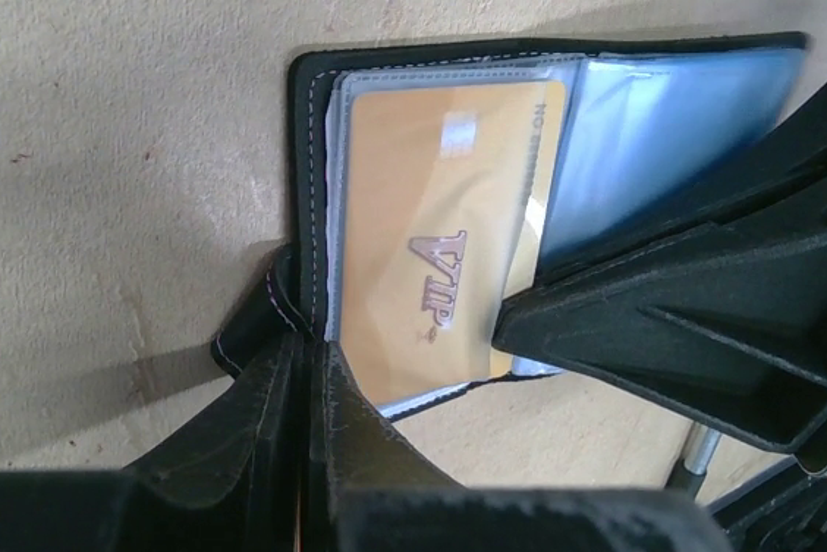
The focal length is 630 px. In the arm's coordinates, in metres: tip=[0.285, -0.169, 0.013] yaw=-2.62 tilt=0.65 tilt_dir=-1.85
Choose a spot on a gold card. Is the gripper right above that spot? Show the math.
Gold card: at (452, 146)
Going straight down, the gripper lands at: (292, 335)
Gap right in the image ~ 0.037 m
Gap up in the image ~ 0.046 m
Image right, in the arm's axes = (cos(yaw), sin(yaw)) = (cos(-2.62), sin(-2.62)) = (-0.867, -0.498)
Image up, in the arm's axes = (-sin(yaw), cos(yaw)) = (0.498, -0.867)
Move = gap right * image right + gap up * image up = 0.037 * (-0.867, -0.498) + 0.046 * (0.498, -0.867) = (-0.009, -0.058) m
Target = tip + move = (0.285, -0.169) + (-0.009, -0.058) = (0.276, -0.227) m
Distance to move = sqrt((-0.009)**2 + (-0.058)**2) = 0.059 m
Lined up (within 0.02 m)? 0.059 >= 0.02, so no
